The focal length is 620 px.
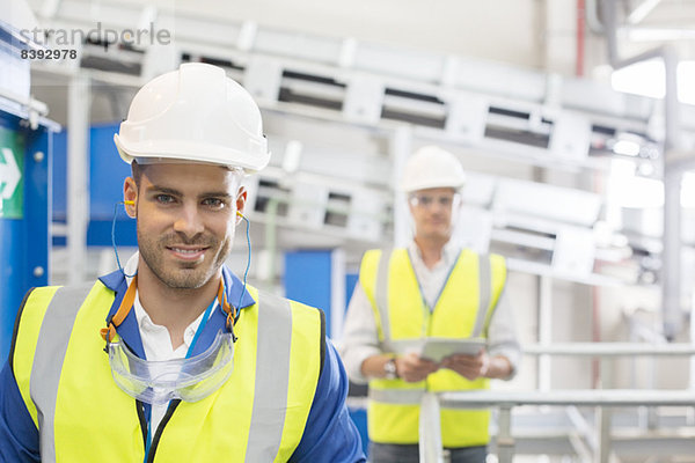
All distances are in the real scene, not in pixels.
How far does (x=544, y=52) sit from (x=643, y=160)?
1.14m

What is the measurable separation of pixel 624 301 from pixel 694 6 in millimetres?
2247

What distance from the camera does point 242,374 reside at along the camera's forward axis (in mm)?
1085

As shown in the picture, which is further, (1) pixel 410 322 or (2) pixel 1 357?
(1) pixel 410 322

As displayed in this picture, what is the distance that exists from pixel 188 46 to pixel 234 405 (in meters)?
3.10

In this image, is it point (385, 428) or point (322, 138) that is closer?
point (385, 428)

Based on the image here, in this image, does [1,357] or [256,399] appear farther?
[1,357]

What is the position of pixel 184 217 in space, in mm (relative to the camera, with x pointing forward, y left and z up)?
(1042, 275, 24)

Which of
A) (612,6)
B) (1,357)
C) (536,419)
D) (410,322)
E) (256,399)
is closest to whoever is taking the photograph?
(256,399)

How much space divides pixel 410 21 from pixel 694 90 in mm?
2095

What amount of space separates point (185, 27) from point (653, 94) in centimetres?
326

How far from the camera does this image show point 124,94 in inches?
165

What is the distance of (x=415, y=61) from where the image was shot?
3820mm

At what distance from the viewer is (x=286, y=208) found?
3918mm

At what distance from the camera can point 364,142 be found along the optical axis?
446cm

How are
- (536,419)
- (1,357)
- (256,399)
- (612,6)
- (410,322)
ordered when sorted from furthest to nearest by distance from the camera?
(612,6)
(536,419)
(410,322)
(1,357)
(256,399)

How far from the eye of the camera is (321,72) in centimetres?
372

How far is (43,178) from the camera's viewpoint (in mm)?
1603

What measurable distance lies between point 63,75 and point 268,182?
4.25ft

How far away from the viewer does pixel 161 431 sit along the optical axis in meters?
1.02

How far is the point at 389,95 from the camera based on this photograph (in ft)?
12.6

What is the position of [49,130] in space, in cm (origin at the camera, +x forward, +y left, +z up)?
(161, 78, 27)

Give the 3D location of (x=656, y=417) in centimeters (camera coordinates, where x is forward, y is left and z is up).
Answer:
(328, -165, -99)
